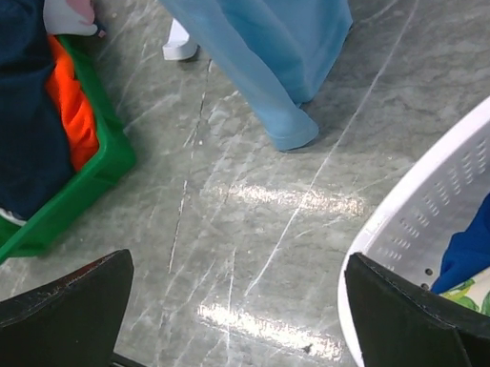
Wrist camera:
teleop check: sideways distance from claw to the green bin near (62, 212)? Left by 22.3 cm
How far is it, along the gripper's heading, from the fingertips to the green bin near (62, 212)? 20.8 cm
